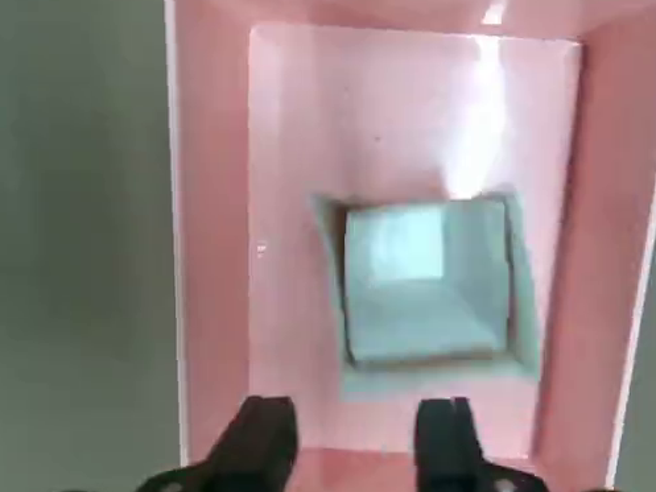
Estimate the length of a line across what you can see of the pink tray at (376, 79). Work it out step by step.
Real span ≈ 23.5 cm
Opposite edges: (176, 243), (646, 271)
Span in pixels = √((646 - 176)² + (271 - 243)²) = 471 px
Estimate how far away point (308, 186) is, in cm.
34.5
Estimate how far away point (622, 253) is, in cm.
27.5
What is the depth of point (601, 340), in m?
0.293
